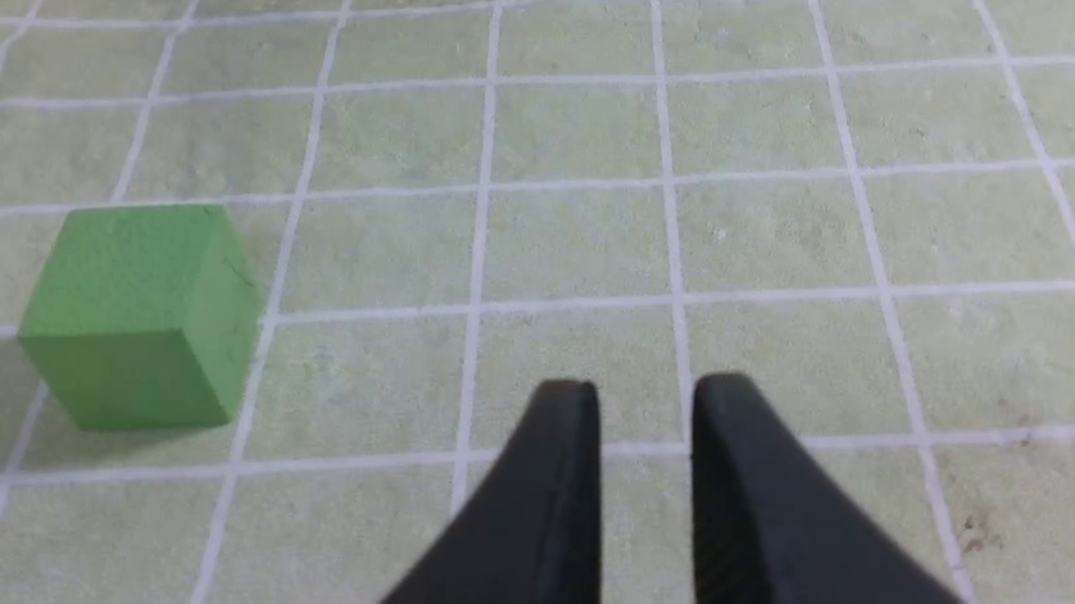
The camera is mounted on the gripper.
Q: Do you know how wide the green cube near (144, 307) is? Report lengths in centimetres.
A: About 5.2 cm, judging by the image.
Q: Estimate how far from the lens the green cube near (144, 307) is. Report lengths in centimetres.
A: Somewhere near 23.8 cm.
